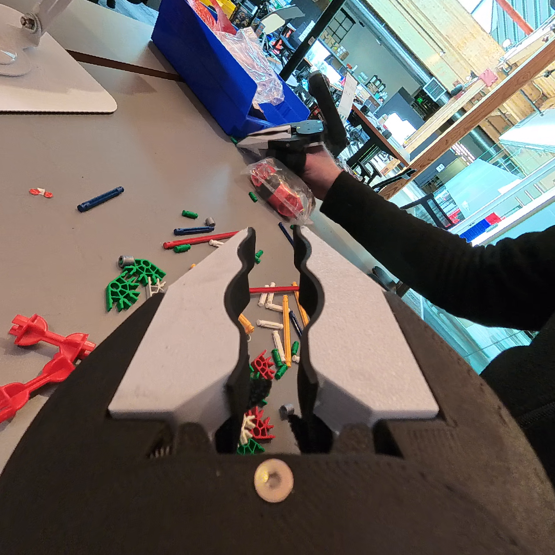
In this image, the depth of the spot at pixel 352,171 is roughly 295.0 cm.
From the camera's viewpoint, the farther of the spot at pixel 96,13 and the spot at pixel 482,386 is the spot at pixel 96,13.
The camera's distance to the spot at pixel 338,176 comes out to 54.6 cm.
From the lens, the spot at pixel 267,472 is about 5.3 cm away.
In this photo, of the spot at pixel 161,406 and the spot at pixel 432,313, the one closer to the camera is the spot at pixel 161,406.
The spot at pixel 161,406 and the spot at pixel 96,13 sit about 69.5 cm from each other.
